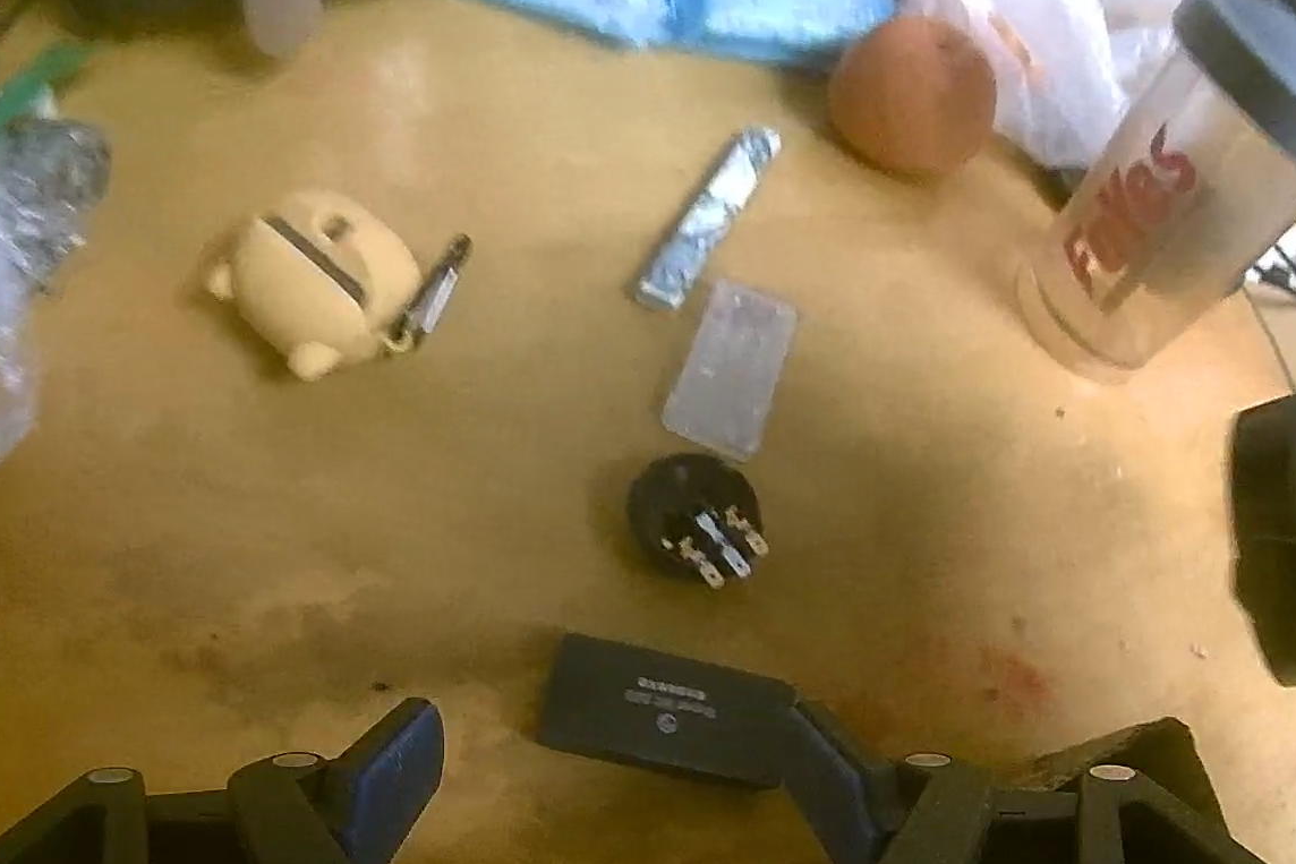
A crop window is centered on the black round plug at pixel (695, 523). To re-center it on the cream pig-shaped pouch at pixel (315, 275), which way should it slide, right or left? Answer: left
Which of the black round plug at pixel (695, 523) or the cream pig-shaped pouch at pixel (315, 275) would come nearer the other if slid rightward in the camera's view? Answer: the cream pig-shaped pouch
